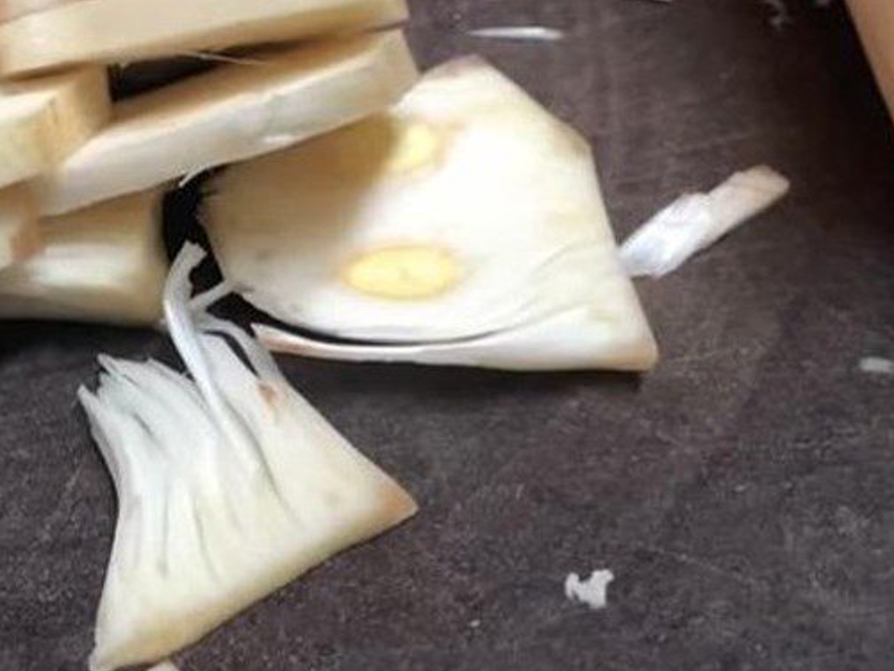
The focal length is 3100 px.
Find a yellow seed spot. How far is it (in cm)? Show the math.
Position in the image: (404, 272)
Edge pixels: (343, 275), (461, 272)
Size in pixels = sqrt((461 - 343)^2 + (275 - 272)^2) = 118 px
True size ≈ 1.8 cm
Depth = focal length * true size / size in pixels = 3100 * 1.8 / 118 = 47.3 cm
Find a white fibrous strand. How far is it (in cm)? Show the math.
Position in the image: (700, 222)
Edge pixels: (625, 265), (780, 175)
Size in pixels = sqrt((780 - 625)^2 + (265 - 175)^2) = 179 px
True size ≈ 2.8 cm
Depth = focal length * true size / size in pixels = 3100 * 2.8 / 179 = 48.5 cm
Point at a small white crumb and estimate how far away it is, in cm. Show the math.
Position in the image: (520, 33)
Edge pixels: (466, 31), (564, 34)
Size in pixels = sqrt((564 - 466)^2 + (34 - 31)^2) = 98 px
True size ≈ 1.7 cm
Depth = focal length * true size / size in pixels = 3100 * 1.7 / 98 = 53.8 cm
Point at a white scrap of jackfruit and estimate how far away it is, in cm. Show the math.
Position in the image: (436, 238)
Edge pixels: (204, 209), (618, 259)
Size in pixels = sqrt((618 - 204)^2 + (259 - 209)^2) = 417 px
True size ≈ 6.3 cm
Depth = focal length * true size / size in pixels = 3100 * 6.3 / 417 = 46.8 cm
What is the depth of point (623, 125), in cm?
50.7
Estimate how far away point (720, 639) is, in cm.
41.9
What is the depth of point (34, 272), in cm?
46.1
